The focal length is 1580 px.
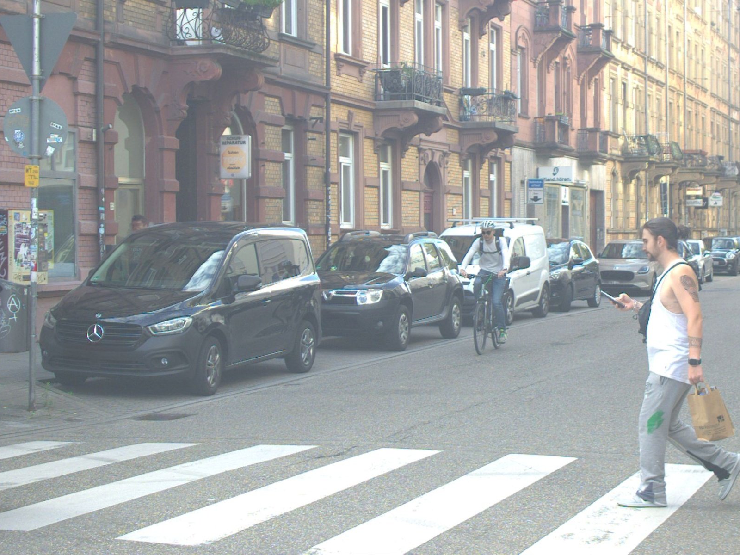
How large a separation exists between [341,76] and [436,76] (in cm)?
693

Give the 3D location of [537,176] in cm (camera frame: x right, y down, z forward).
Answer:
(494, -294, 4674)

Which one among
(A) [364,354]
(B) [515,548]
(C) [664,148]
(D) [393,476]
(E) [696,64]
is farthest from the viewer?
(E) [696,64]

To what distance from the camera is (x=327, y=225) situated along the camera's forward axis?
32.1 m

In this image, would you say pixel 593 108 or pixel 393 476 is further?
pixel 593 108

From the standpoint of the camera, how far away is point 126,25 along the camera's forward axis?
24096 millimetres

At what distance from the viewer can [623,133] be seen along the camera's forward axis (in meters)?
55.9

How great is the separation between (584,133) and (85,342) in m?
35.6

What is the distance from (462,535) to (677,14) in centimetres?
6484

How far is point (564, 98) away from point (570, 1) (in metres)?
3.44

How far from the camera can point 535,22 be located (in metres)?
47.2

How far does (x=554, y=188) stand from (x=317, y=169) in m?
16.0

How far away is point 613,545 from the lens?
831 centimetres

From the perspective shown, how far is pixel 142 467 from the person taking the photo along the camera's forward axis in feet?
36.2

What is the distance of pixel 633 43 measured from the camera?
61.2m

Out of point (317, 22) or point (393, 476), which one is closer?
point (393, 476)

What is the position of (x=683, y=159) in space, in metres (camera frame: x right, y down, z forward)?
(13.32, -4.98, 67.29)

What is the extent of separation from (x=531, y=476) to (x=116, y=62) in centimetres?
1494

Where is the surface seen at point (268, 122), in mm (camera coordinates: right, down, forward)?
(-1873, -2825, 29125)

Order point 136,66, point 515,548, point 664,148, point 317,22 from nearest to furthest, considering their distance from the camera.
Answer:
point 515,548, point 136,66, point 317,22, point 664,148

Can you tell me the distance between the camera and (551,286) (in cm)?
3002

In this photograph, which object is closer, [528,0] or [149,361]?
[149,361]

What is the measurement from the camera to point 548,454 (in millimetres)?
11684
